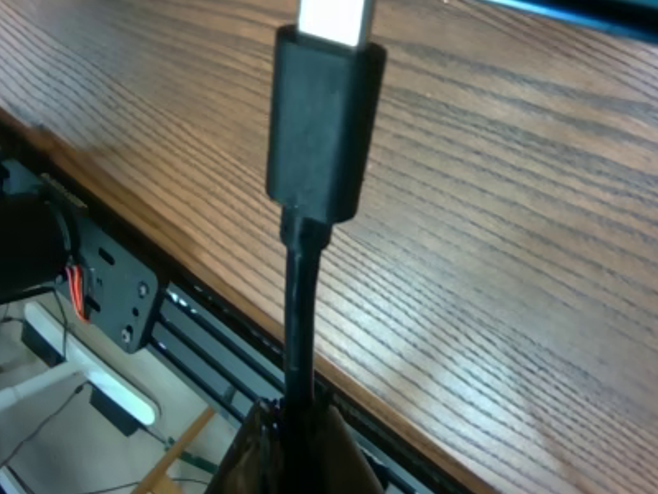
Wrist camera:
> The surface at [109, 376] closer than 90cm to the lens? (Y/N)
N
